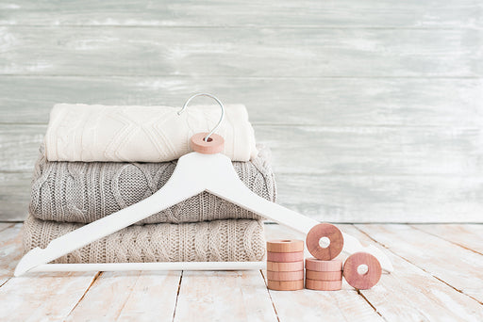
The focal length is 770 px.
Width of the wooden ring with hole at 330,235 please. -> 4.2 centimeters.
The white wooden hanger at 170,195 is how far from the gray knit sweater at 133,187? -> 6.6 centimeters.
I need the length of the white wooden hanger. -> 41.6 centimeters.
